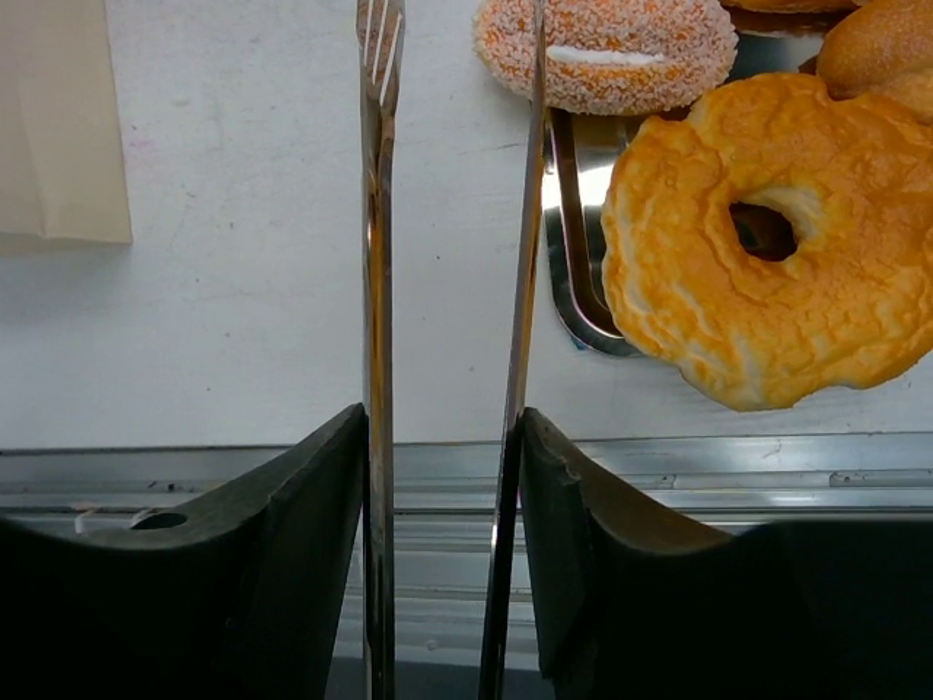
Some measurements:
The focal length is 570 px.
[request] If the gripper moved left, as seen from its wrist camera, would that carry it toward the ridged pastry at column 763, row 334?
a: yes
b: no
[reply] b
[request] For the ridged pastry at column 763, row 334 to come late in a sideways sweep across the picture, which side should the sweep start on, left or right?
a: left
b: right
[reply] a
